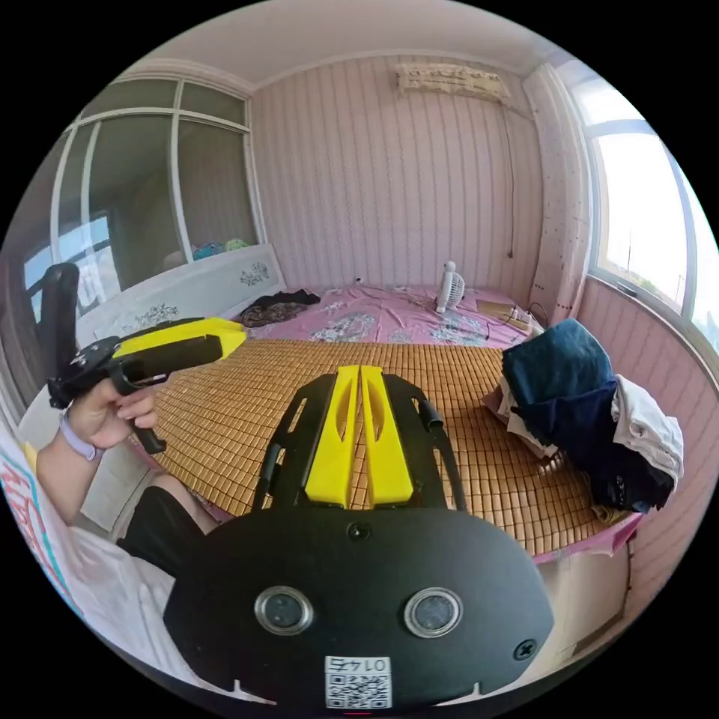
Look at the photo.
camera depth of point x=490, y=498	0.38 m
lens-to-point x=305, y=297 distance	1.68 m
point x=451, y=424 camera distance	0.58 m
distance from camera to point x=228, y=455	0.53 m
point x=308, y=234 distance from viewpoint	1.82 m
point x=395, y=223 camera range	1.66 m
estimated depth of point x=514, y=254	1.57 m
